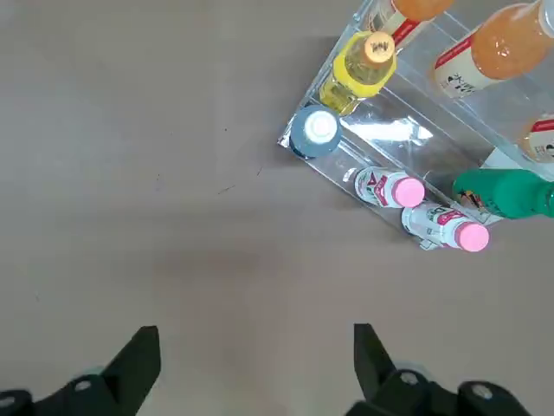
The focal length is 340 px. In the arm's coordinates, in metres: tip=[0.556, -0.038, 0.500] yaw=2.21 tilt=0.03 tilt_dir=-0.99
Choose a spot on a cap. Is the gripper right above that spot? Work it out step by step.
Cap: pixel (409, 191)
Going straight down, the gripper lands at: (281, 208)
Gap right in the image ≈ 0.172 m
Gap up in the image ≈ 0.044 m
Image right, in the arm's axes = (cos(yaw), sin(yaw)) = (cos(2.21), sin(2.21)) = (-0.597, 0.803)
Image up, in the arm's axes = (-sin(yaw), cos(yaw)) = (-0.803, -0.597)
Move = gap right * image right + gap up * image up = 0.172 * (-0.597, 0.803) + 0.044 * (-0.803, -0.597) = (-0.138, 0.112) m
Goal = tip + move = (0.556, -0.038) + (-0.138, 0.112) = (0.418, 0.074) m
Length of the move = sqrt((-0.138)^2 + 0.112^2) = 0.178 m
Lined up (within 0.02 m)? 0.178 >= 0.02, so no
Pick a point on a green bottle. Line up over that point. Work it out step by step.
Green bottle: pixel (514, 194)
Going straight down, the gripper lands at: (281, 208)
Gap right in the image ≈ 0.293 m
Gap up in the image ≈ 0.040 m
Image right, in the arm's axes = (cos(yaw), sin(yaw)) = (cos(2.21), sin(2.21)) = (-0.597, 0.803)
Image up, in the arm's axes = (-sin(yaw), cos(yaw)) = (-0.803, -0.597)
Move = gap right * image right + gap up * image up = 0.293 * (-0.597, 0.803) + 0.040 * (-0.803, -0.597) = (-0.207, 0.211) m
Goal = tip + move = (0.556, -0.038) + (-0.207, 0.211) = (0.349, 0.173) m
Length of the move = sqrt((-0.207)^2 + 0.211^2) = 0.296 m
Lined up before the move (within 0.02 m)? 0.296 >= 0.02, so no
